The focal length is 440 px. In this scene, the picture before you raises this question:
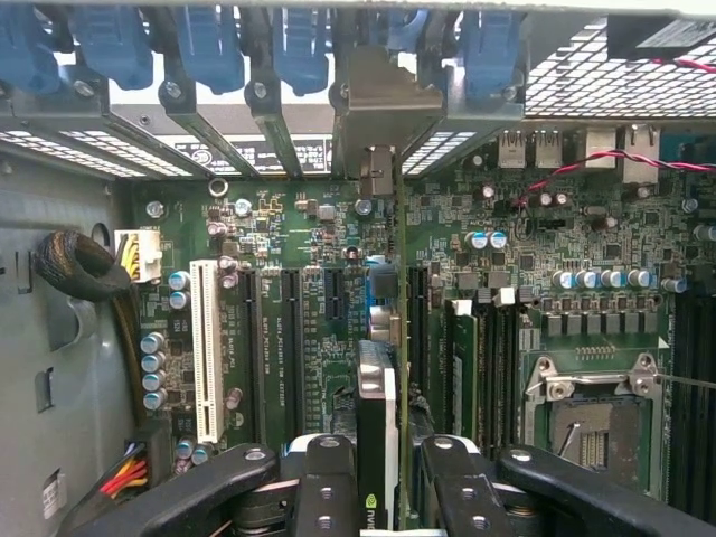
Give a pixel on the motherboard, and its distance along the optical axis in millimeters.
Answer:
[302, 223], 216 millimeters

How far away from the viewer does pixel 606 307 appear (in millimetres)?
227

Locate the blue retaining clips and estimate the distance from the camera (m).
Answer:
[302, 45], 0.092 m

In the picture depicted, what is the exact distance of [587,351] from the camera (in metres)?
0.23

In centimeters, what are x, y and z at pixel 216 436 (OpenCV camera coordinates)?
(-6.6, 7.7, 20.6)

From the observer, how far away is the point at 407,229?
0.22 m

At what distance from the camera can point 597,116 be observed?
0.18 m

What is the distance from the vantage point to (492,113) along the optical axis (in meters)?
0.11

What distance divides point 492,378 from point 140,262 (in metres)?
0.18

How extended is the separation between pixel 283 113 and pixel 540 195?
0.15 metres

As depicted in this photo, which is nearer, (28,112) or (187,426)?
(28,112)

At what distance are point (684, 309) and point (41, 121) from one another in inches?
11.16

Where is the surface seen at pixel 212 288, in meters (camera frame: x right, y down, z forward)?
(-0.067, 0.007, 0.204)

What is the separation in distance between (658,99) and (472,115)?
3.91 inches

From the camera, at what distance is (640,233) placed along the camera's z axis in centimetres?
22.6

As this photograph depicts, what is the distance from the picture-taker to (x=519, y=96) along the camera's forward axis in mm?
109

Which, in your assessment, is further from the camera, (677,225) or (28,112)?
(677,225)

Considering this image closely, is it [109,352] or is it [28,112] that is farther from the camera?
[109,352]

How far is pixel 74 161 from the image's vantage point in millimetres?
157
